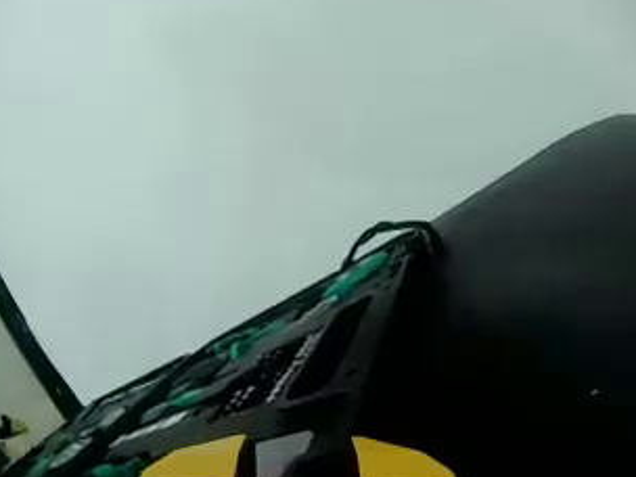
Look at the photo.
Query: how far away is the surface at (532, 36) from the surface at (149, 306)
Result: Estimated: 754 mm.
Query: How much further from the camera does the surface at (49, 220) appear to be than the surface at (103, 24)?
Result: I'd say 173 mm.
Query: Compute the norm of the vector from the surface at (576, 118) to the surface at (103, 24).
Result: Around 742 mm.
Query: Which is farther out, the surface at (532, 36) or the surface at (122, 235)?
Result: The surface at (122, 235) is further away.
